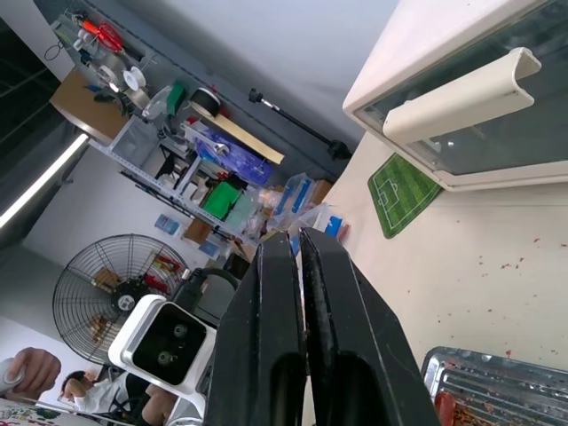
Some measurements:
Next, the distance between the spot at pixel (356, 114) and the spot at pixel (375, 122). Give it in millimeters. A rough figure will do.

25 millimetres

Tell me the distance between the spot at pixel (559, 280) and the spot at pixel (204, 331).
[A] 449 millimetres
[B] 293 millimetres

B

Which is further off, the spot at pixel (316, 237) or the spot at pixel (481, 256)?
[A] the spot at pixel (481, 256)
[B] the spot at pixel (316, 237)

A

How much more depth does the spot at pixel (559, 280) have than the spot at pixel (204, 331)?
[A] 27 millimetres
[B] 96 millimetres
[C] 51 millimetres

C

Estimate the camera's range to the spot at pixel (375, 122).
[A] 266 millimetres
[B] 399 millimetres
[C] 599 millimetres
[D] 900 millimetres

B

What is the Euclidean distance between the spot at pixel (481, 256) and the spot at pixel (175, 54)?
[A] 1174 millimetres
[B] 2380 millimetres

A

Where along the depth axis is the spot at pixel (175, 54), counting from the camera?
[A] 2481 millimetres
[B] 1209 millimetres

B

